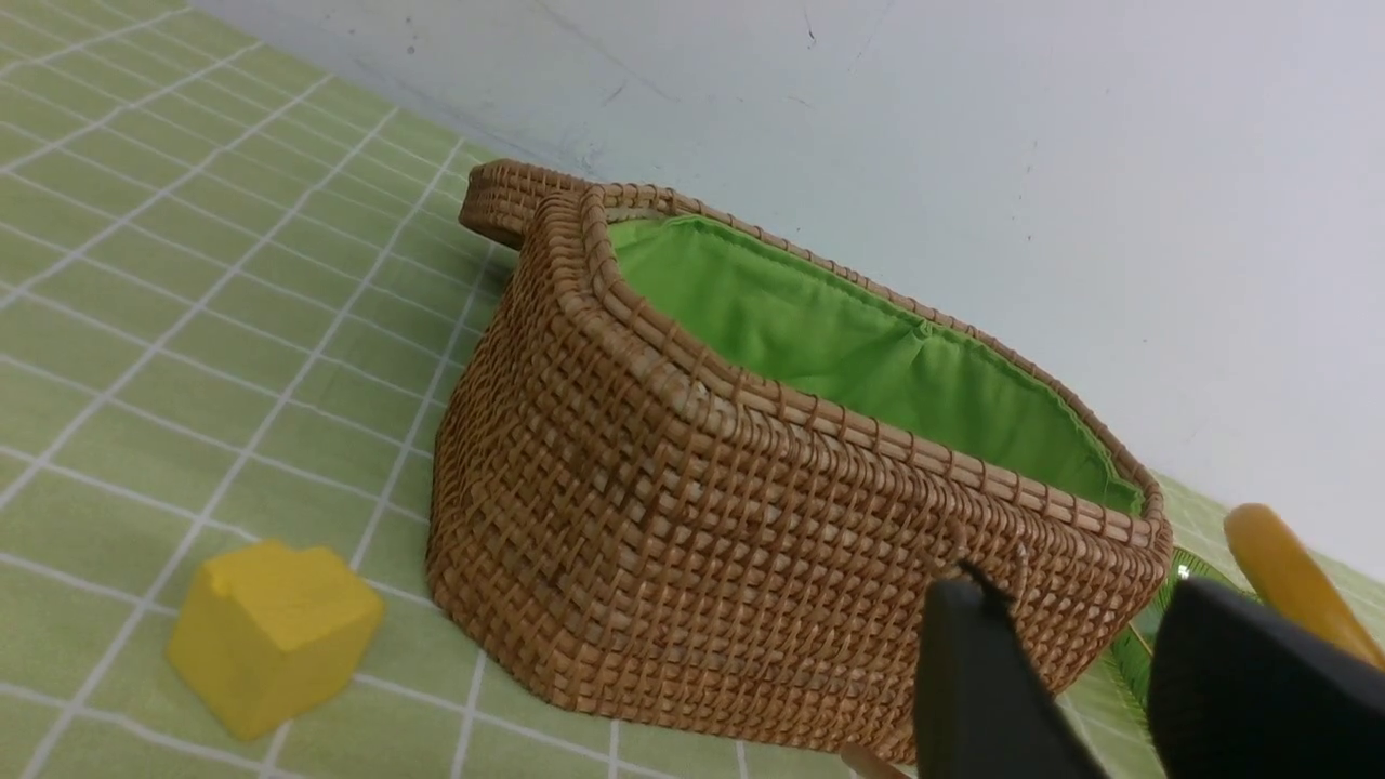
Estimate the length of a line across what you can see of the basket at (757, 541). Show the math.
Physical span ≈ 27.2 cm
Edges: (443, 420), (1172, 544)
Apparent span = √((1172 − 443)² + (544 − 420)²) = 739 px
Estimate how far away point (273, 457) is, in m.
0.34
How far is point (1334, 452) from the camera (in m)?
0.86
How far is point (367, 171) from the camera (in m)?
0.56
